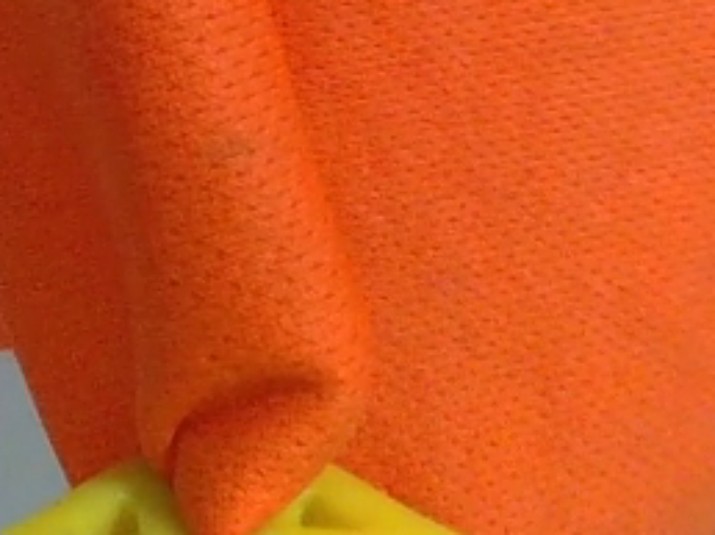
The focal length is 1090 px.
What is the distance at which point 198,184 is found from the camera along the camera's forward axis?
0.077 m

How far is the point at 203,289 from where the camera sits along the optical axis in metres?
0.079

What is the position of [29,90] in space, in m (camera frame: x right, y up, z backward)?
(-0.026, 0.014, -0.082)

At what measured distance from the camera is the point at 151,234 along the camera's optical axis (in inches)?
3.12

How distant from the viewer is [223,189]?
0.077 meters

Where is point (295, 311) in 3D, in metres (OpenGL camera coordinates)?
(-0.005, -0.003, -0.080)

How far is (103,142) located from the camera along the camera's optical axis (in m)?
0.079

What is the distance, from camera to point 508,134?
11.2 centimetres

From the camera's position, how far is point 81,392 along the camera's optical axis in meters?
0.094

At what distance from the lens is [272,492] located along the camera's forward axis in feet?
0.268

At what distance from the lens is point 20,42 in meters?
0.079

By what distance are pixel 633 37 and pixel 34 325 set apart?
0.227 ft

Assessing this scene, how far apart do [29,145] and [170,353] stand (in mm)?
20

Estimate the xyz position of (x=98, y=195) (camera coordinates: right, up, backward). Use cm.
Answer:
(-2.0, 0.6, -8.4)
